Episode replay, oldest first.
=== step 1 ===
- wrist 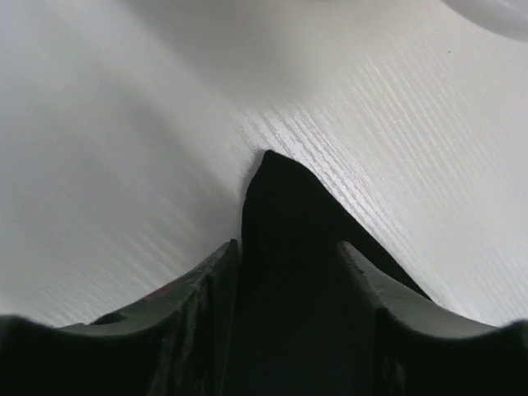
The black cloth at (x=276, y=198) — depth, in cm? 15.2 centimeters
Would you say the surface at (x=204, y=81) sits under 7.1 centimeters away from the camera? No
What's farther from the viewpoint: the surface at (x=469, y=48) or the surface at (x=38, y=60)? The surface at (x=469, y=48)
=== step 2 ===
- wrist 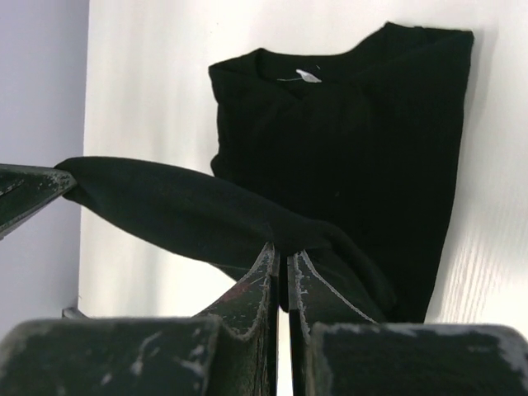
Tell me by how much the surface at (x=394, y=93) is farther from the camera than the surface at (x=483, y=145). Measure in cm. 3.6 centimeters
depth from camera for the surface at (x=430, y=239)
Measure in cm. 25.9 centimeters
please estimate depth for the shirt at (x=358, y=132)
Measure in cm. 29.2 centimeters
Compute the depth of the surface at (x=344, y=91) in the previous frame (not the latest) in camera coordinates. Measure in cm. 15.3 centimeters
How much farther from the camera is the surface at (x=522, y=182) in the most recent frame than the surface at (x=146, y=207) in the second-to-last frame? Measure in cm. 7.5 centimeters
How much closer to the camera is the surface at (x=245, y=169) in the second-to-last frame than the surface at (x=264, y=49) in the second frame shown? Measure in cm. 22.4 centimeters
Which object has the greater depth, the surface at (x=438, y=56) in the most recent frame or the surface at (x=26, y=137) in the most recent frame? The surface at (x=26, y=137) in the most recent frame
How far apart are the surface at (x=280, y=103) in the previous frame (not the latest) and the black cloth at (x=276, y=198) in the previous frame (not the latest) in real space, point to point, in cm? 4.0 centimeters
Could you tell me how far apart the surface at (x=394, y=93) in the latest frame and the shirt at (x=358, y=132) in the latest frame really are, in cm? 4.1 centimeters
